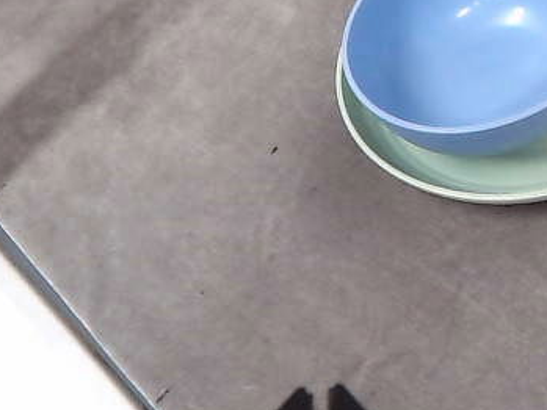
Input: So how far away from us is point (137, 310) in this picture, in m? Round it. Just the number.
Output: 0.40
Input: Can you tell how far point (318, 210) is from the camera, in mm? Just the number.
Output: 393
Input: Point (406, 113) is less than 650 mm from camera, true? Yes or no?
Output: Yes
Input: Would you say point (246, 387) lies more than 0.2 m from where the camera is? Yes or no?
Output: Yes
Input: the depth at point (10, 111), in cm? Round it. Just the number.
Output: 55
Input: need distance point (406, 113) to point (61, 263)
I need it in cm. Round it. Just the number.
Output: 23
